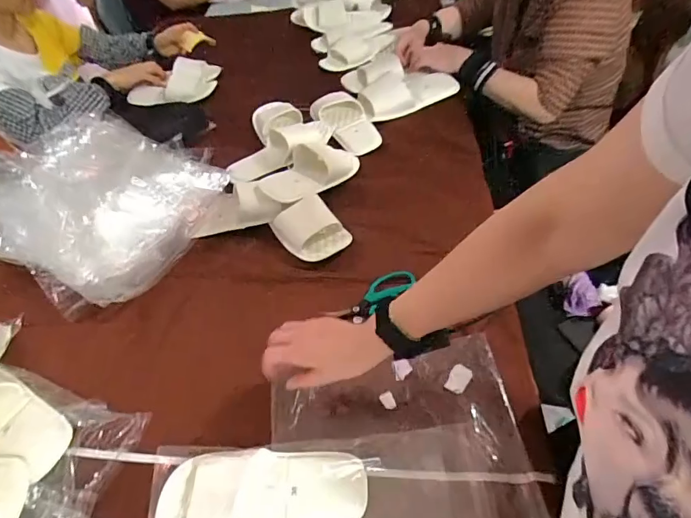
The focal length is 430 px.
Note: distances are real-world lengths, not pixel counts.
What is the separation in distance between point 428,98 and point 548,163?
1.304ft

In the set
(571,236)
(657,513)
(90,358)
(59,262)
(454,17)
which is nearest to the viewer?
(657,513)

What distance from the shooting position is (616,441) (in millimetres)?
273

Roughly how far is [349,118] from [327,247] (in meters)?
0.377

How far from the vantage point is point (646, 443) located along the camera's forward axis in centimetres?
25.2

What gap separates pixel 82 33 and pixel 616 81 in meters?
1.486

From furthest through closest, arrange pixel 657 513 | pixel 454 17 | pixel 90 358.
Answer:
pixel 454 17
pixel 90 358
pixel 657 513

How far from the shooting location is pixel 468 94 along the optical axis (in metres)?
0.997

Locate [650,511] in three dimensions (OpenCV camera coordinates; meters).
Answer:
(0.171, 0.142, 0.248)

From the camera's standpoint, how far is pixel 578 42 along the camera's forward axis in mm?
900

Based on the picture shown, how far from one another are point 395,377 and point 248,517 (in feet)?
0.783

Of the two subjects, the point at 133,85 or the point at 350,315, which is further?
the point at 133,85

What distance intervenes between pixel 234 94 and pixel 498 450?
4.014 feet

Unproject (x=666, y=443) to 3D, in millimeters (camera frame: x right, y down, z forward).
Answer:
(173, 100, 240)

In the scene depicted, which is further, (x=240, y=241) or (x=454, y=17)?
(x=454, y=17)

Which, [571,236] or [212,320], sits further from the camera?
[212,320]

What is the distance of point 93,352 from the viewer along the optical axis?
0.617 m

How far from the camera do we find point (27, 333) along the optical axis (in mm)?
660

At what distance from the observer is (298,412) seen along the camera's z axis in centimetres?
55.5

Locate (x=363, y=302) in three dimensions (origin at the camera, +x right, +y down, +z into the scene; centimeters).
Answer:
(2.6, 6.5, 65.0)

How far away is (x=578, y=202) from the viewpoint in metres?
0.352

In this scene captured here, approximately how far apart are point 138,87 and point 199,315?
808mm

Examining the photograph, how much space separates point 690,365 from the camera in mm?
229
